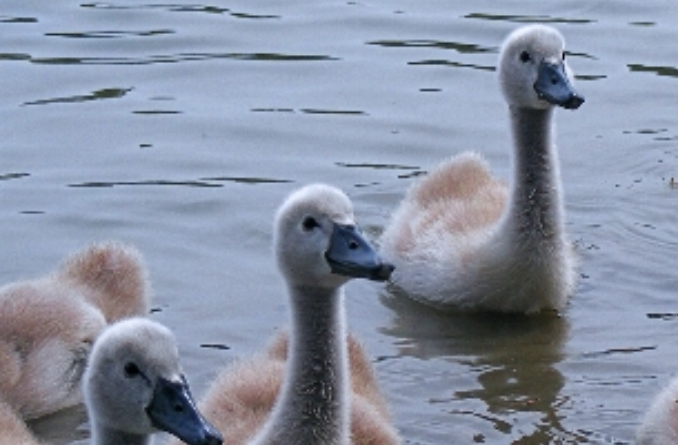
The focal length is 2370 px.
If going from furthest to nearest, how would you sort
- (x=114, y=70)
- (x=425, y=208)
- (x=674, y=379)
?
(x=114, y=70), (x=425, y=208), (x=674, y=379)

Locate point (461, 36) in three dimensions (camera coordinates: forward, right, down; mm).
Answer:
(15546, 802, -1219)

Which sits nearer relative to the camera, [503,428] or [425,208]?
[503,428]

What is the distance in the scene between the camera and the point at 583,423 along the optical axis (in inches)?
383

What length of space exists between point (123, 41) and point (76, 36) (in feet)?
1.05

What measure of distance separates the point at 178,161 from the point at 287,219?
4.41m

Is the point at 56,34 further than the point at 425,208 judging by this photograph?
Yes

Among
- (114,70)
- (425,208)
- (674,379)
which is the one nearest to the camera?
(674,379)

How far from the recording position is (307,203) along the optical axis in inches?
343

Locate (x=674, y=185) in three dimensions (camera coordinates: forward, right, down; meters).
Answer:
(12.80, 1.82, -0.20)

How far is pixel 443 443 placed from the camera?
9.53 meters

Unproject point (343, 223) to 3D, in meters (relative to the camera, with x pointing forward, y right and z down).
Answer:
(8.68, 0.02, 0.00)

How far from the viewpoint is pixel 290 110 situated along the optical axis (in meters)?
14.0

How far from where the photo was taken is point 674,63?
49.0ft

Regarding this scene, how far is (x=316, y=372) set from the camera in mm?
8634

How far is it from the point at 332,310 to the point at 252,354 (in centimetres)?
145

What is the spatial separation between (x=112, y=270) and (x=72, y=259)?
21cm

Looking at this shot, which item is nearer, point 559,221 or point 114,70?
point 559,221

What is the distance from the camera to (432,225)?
11501 millimetres

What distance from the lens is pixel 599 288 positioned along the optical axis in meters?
11.4

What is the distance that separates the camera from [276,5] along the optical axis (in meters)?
16.3

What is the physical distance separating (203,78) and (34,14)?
1907mm

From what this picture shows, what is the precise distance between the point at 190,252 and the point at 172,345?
13.3 ft
